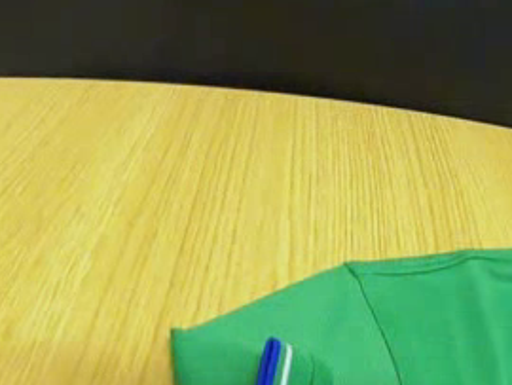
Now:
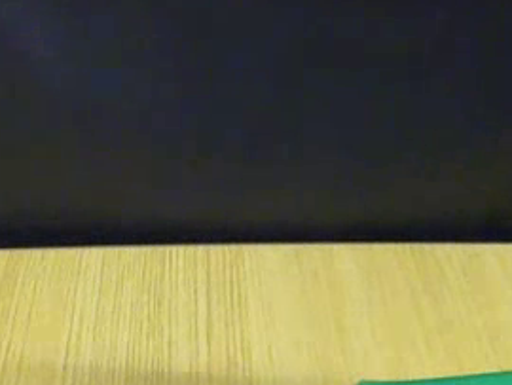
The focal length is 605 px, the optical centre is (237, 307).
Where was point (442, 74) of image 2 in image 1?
out of view
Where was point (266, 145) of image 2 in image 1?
[475, 32]
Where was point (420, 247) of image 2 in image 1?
out of view
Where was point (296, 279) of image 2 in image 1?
[489, 152]
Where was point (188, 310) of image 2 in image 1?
[400, 154]
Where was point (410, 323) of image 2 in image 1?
out of view
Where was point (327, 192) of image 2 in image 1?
out of view
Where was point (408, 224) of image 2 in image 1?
out of view
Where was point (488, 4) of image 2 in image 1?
out of view
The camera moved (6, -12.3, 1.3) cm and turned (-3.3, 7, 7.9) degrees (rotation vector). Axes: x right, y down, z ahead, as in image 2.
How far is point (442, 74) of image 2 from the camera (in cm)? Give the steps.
In image 1: out of view, so can't triangulate
Depth by eye ≈ 26.0 cm
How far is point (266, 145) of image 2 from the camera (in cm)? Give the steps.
In image 1: (475, 32)
Lens distortion: too large to triangulate
Depth by eye ≈ 28.9 cm
